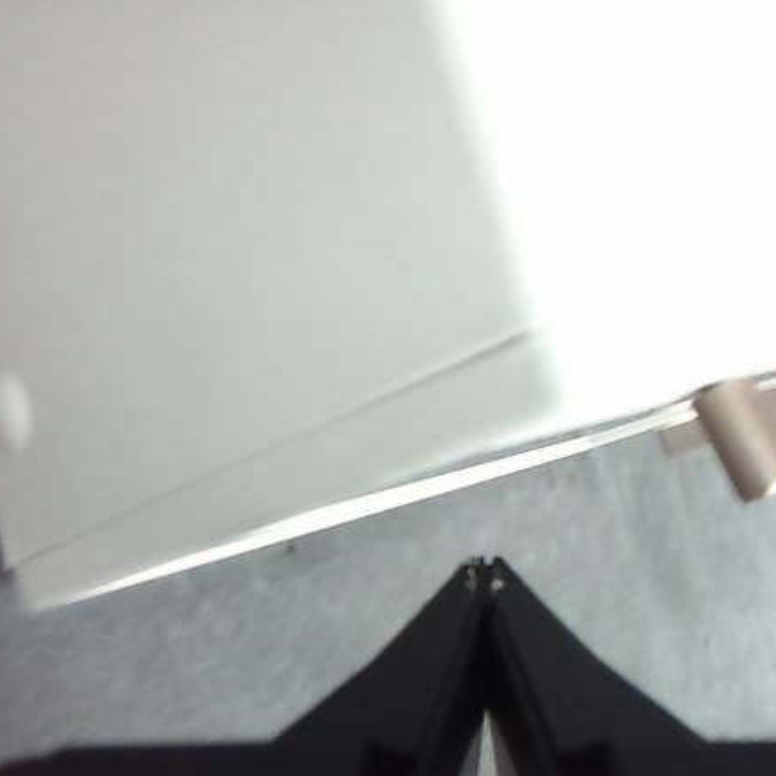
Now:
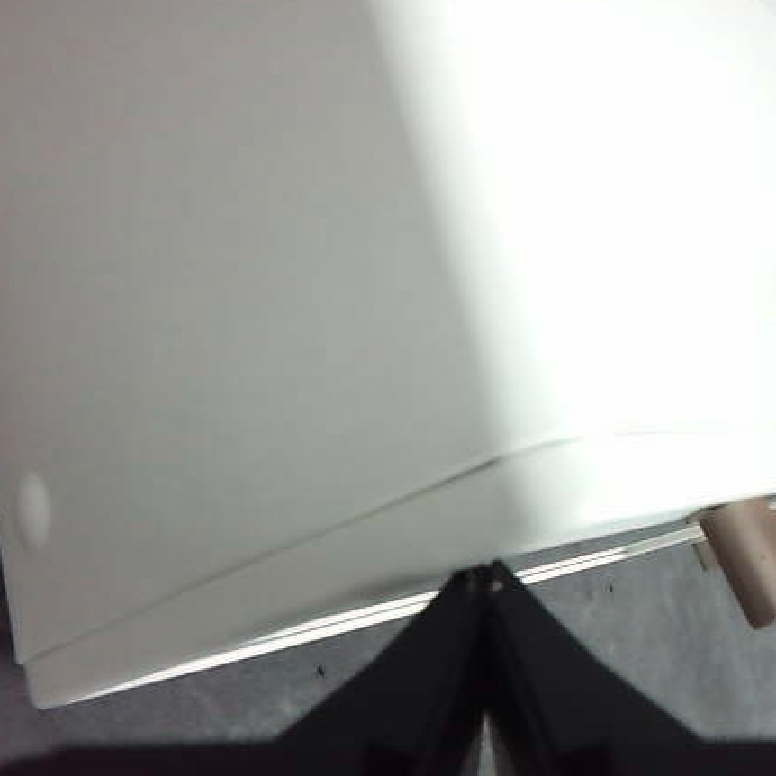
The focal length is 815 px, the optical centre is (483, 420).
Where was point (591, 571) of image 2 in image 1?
[556, 462]
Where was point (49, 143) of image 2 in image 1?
out of view
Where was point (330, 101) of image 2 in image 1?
out of view
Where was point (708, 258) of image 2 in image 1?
[689, 79]
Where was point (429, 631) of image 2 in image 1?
on the gripper
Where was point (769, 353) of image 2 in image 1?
[747, 188]
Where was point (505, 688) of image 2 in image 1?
on the gripper
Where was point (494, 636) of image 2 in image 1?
on the gripper
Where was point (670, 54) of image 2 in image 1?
out of view
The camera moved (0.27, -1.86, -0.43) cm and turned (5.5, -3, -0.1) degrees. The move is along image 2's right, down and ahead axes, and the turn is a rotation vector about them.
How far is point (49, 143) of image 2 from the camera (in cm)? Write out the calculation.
In image 1: out of view, so can't triangulate
Depth by eye ≈ 19.5 cm
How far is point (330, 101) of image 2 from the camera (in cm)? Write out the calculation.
In image 1: out of view, so can't triangulate
Depth by eye ≈ 13.7 cm
